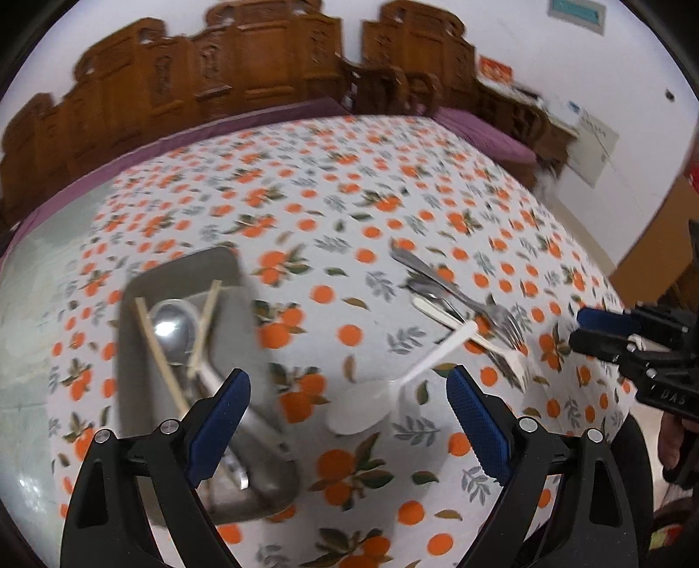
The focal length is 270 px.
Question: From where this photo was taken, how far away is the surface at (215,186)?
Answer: Roughly 35.8 cm

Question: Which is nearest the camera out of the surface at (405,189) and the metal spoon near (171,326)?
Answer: The metal spoon near (171,326)

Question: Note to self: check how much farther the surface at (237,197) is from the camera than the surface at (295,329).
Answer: Roughly 10.9 cm

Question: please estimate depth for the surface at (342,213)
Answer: Roughly 32.8 cm

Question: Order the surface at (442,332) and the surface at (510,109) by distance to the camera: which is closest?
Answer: The surface at (442,332)

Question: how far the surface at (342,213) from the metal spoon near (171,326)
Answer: Roughly 23.7 cm

